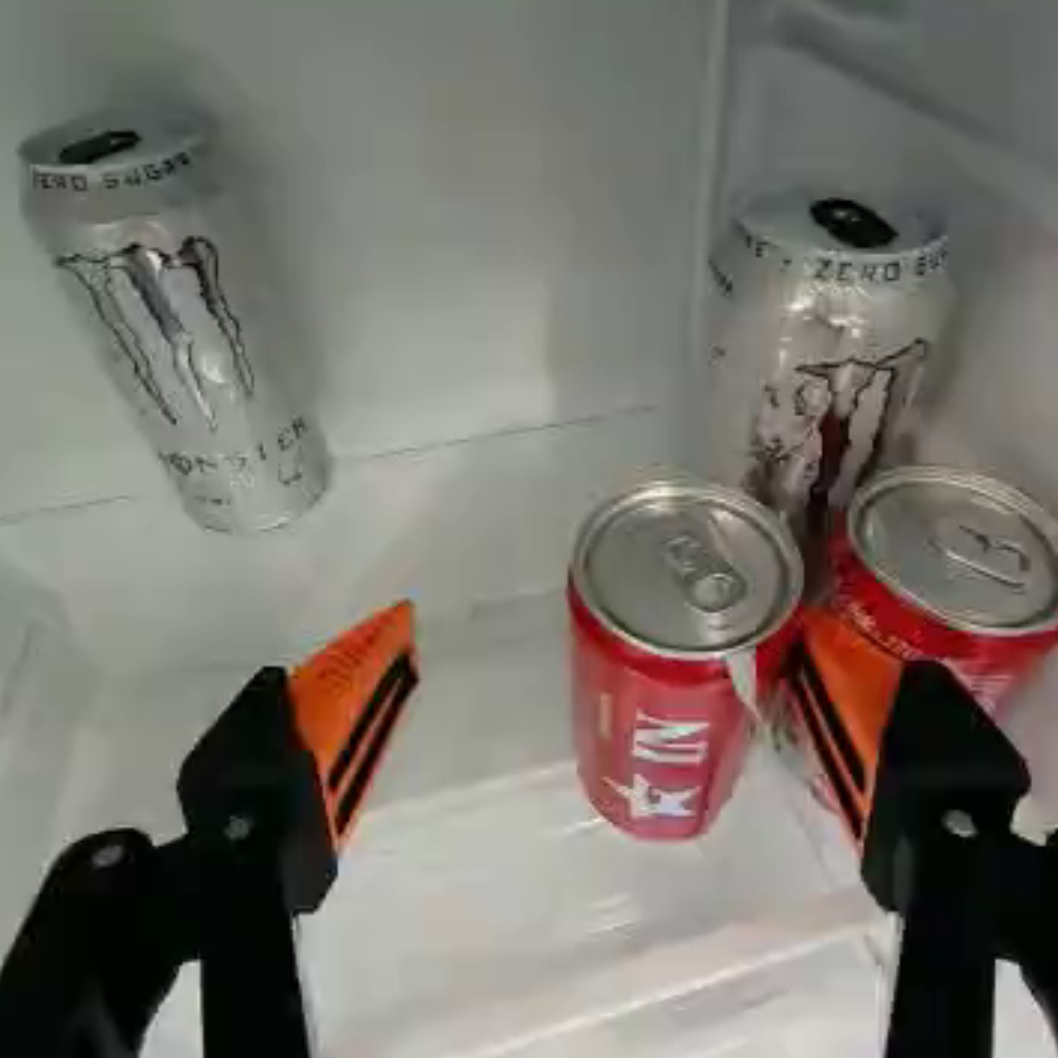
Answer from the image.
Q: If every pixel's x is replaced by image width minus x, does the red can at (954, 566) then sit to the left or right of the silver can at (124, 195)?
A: left
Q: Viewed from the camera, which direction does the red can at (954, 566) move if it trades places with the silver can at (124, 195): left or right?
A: left
